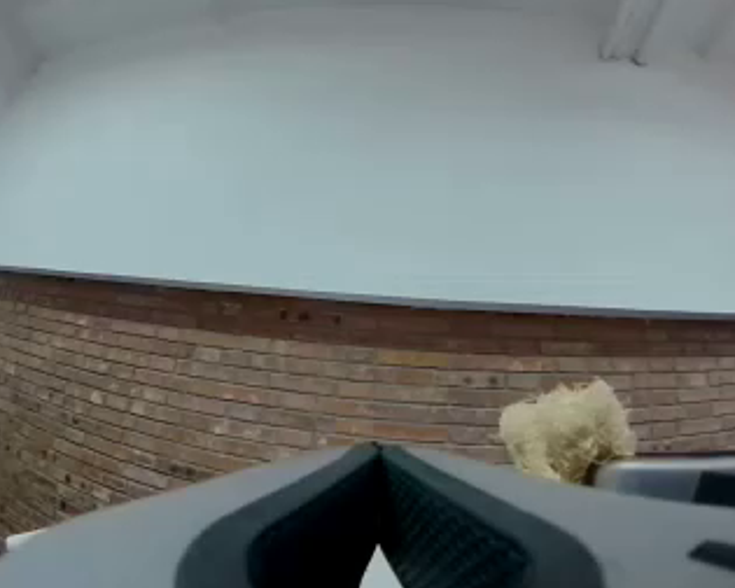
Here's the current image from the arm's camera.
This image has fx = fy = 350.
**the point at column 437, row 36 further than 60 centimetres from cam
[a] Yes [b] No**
a

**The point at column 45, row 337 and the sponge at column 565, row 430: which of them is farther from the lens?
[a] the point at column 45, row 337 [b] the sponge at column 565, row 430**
a

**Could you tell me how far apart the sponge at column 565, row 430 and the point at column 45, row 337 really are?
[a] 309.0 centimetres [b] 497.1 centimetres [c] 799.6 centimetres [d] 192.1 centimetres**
d

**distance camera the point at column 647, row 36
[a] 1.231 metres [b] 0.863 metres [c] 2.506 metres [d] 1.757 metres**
a

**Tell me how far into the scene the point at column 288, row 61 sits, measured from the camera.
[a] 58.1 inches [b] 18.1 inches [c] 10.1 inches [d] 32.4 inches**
a

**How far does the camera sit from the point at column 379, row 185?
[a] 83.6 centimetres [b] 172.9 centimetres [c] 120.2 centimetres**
c

